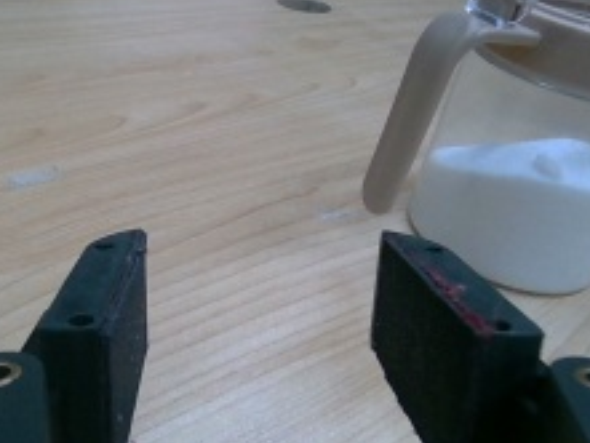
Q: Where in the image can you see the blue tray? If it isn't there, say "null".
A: null
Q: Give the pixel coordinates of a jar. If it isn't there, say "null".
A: (559, 142)
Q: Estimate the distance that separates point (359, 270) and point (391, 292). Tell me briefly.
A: About 122 mm apart.
